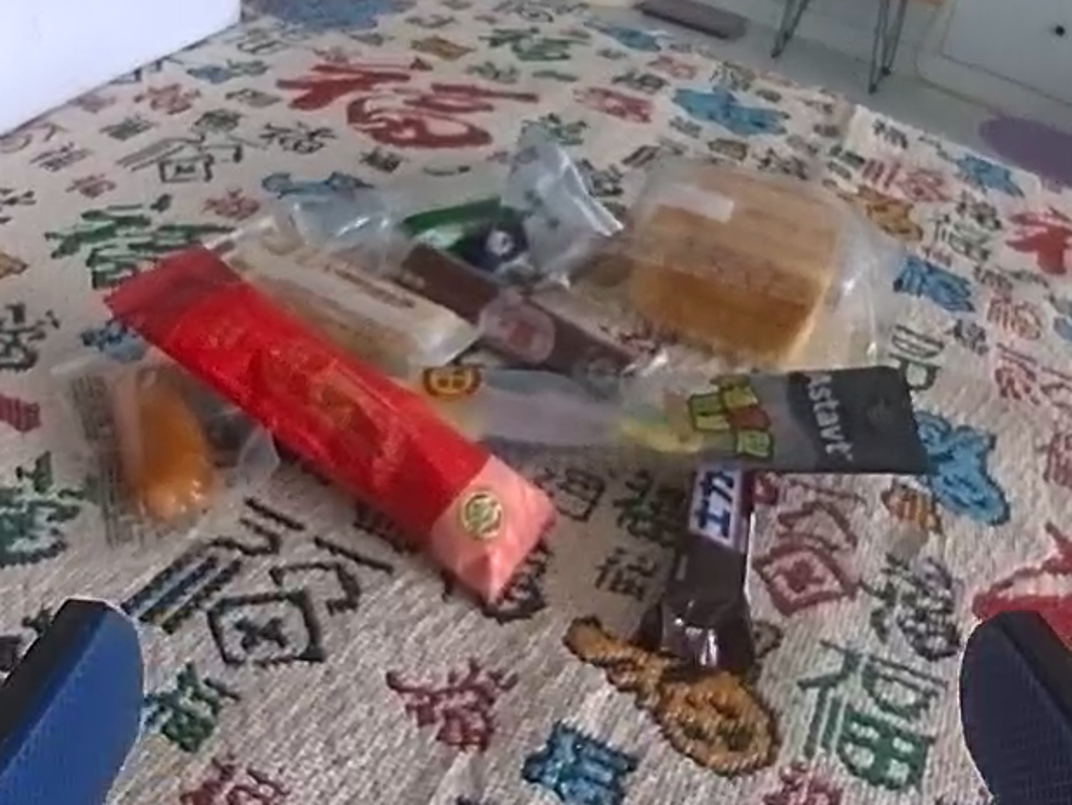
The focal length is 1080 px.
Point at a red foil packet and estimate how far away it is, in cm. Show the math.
Location: (327, 407)
Endpoints: (148, 269), (526, 556)
Size in pixels = sqrt((526 - 148)^2 + (556 - 269)^2) = 475 px
True size: about 13.0 cm
Depth = focal length * true size / size in pixels = 1080 * 13.0 / 475 = 29.6 cm
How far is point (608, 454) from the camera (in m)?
0.309
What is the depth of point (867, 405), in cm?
32.0
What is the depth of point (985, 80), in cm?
268.4
